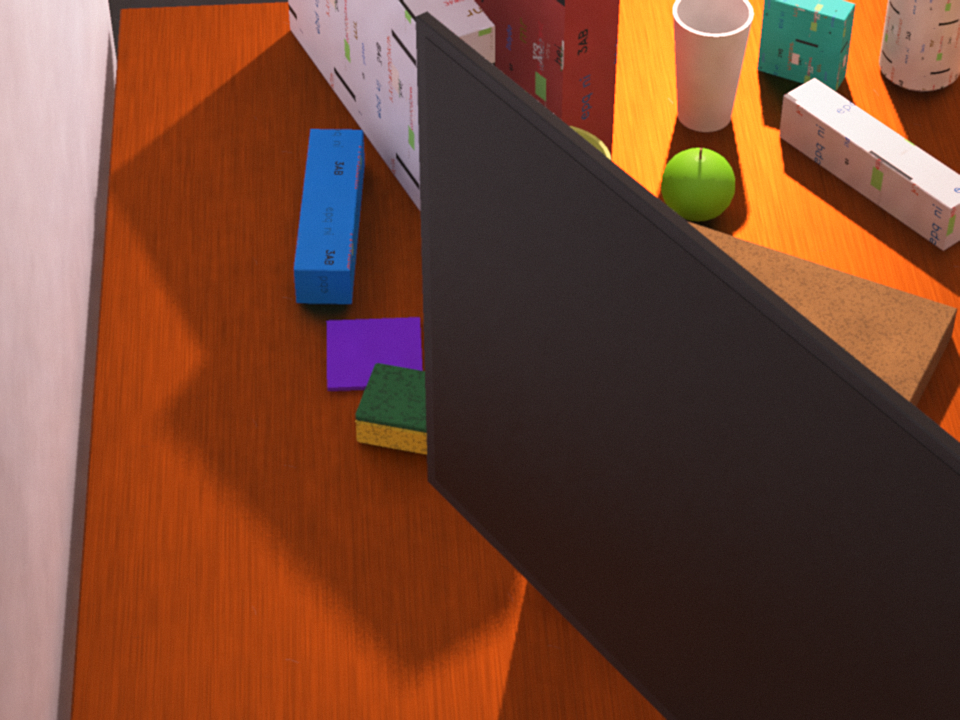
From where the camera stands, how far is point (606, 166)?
46.33 inches

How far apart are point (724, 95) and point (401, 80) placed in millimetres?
289

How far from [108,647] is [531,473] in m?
0.38

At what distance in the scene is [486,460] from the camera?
1.44 m

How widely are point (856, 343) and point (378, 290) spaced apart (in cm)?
37.9

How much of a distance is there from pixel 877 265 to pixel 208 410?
1.800 feet

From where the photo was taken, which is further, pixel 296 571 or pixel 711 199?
pixel 711 199

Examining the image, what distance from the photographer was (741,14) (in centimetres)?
195.4

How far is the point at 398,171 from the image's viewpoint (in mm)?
1944

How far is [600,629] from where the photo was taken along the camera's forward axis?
1418 millimetres

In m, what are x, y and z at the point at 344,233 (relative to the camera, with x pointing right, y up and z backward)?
(-0.107, 0.100, -1.852)

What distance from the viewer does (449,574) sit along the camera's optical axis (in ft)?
5.43

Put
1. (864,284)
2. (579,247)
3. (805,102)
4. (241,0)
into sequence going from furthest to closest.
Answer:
(241,0)
(805,102)
(864,284)
(579,247)

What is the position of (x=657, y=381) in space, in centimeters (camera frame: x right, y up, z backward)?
(9.3, -1.1, -122.6)

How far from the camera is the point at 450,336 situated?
1407 millimetres

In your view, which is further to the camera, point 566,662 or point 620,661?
point 566,662

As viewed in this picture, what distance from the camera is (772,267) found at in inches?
72.17

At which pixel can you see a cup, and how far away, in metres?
[709,59], 1.932 metres
